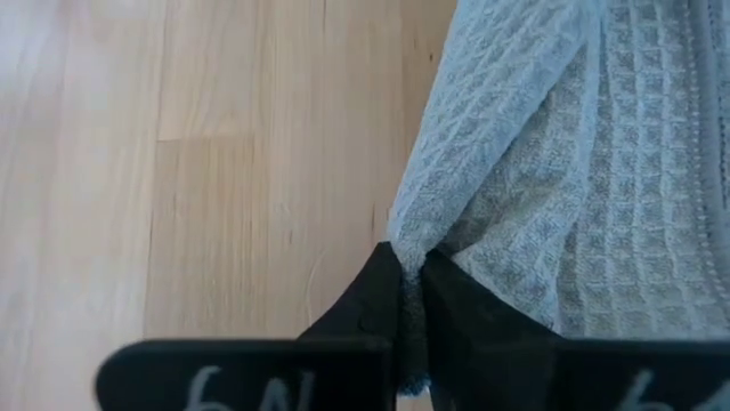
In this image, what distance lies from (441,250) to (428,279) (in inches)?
0.82

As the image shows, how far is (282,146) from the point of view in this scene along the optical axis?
131 millimetres

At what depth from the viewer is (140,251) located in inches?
5.13

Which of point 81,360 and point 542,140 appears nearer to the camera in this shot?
point 542,140

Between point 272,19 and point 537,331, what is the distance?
13.3 cm

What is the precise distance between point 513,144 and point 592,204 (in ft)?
0.12

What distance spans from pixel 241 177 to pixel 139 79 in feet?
0.18

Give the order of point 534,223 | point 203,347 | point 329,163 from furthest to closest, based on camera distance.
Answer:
point 329,163 → point 534,223 → point 203,347

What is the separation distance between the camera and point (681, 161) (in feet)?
0.40

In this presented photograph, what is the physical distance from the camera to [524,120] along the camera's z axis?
0.11m

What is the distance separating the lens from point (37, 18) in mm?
146

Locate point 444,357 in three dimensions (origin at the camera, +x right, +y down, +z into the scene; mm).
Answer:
(16, 30, 72)

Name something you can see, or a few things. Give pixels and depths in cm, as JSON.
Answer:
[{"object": "grey towel", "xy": [413, 247], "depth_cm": 9.7}]

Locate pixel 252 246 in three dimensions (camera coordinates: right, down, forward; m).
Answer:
(-0.038, 0.015, 0.129)

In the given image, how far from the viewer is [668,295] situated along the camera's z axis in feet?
0.38

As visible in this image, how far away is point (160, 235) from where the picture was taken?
5.13 inches

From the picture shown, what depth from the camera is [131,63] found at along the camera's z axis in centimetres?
13.8

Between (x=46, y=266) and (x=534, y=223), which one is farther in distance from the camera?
(x=46, y=266)
